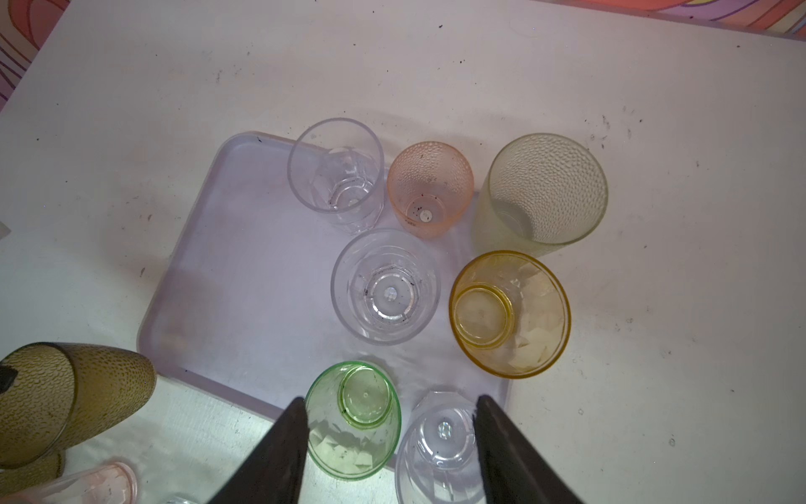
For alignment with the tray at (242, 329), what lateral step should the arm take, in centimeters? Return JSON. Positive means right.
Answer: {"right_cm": -15.2}
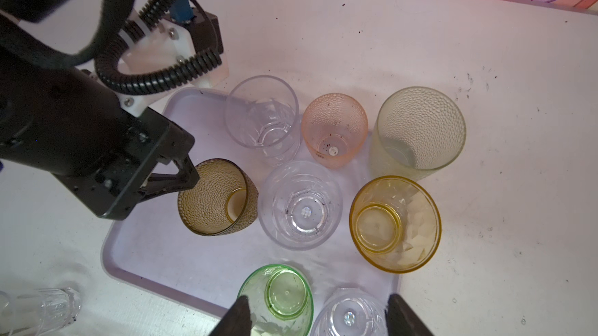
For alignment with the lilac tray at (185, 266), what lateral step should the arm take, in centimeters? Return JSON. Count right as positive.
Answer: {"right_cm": -16.6}
